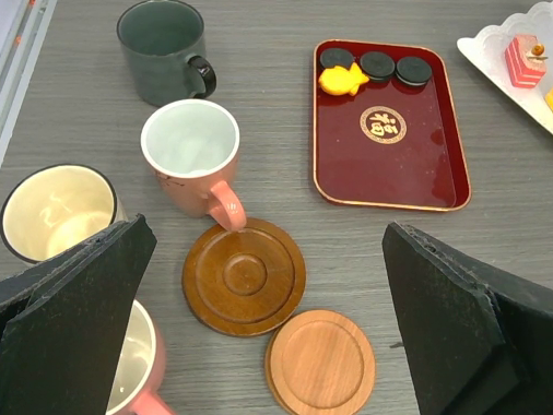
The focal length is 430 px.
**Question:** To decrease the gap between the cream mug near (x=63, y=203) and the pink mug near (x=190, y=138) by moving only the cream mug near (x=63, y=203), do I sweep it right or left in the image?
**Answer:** right

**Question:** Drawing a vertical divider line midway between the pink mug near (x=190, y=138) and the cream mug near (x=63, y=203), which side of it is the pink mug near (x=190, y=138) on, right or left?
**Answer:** right

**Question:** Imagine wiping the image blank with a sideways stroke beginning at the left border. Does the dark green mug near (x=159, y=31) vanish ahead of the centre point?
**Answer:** yes

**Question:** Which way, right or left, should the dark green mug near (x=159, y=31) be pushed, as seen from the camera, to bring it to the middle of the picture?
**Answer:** right

